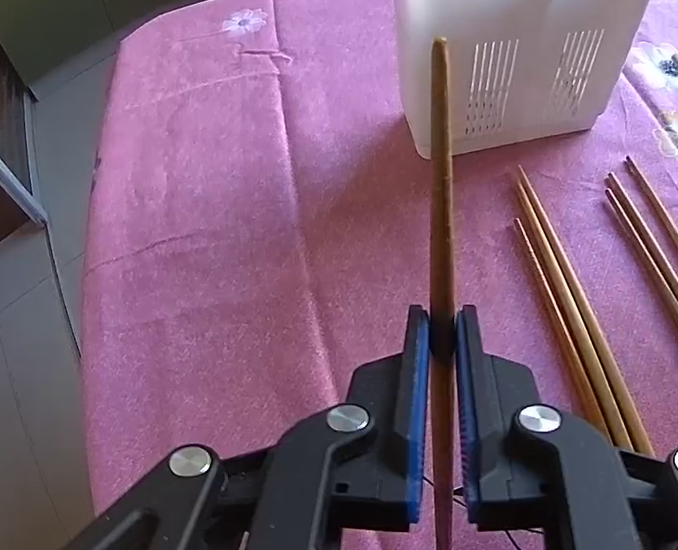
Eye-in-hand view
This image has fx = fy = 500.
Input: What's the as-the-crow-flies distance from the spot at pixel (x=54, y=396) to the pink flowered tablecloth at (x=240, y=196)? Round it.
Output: About 103 centimetres.
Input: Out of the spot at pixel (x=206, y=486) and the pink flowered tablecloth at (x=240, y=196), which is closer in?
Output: The spot at pixel (x=206, y=486).
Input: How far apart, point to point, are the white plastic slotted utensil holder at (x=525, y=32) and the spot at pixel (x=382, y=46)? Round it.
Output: About 17 centimetres.
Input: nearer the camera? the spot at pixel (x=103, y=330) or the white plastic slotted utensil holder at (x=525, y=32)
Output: The white plastic slotted utensil holder at (x=525, y=32).
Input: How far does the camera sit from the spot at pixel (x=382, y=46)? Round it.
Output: About 37 centimetres.
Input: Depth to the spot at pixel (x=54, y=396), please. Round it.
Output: About 105 centimetres.
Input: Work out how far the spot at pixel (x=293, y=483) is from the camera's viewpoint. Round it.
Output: About 7 centimetres.
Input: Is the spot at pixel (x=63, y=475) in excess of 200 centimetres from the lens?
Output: No.
